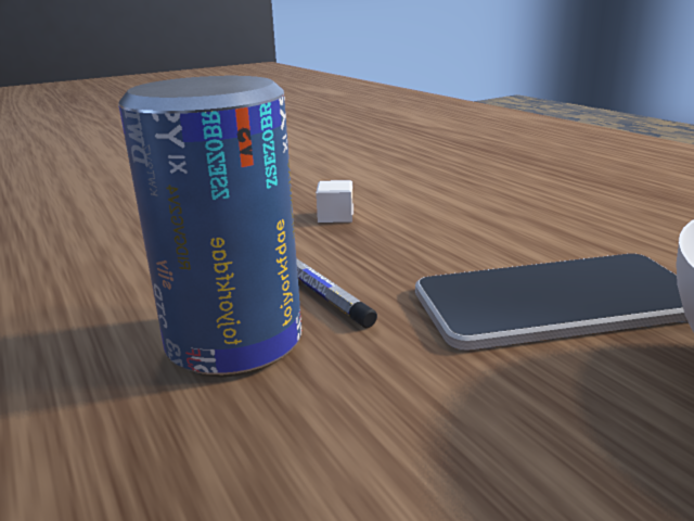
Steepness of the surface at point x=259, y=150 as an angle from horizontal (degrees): 90
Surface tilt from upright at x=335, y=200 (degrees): 0
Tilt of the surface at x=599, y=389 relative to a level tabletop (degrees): 0
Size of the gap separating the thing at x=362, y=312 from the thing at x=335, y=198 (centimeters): 5.7
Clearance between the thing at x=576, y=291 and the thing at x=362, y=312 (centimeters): 2.7
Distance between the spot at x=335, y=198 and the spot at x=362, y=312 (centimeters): 15.0
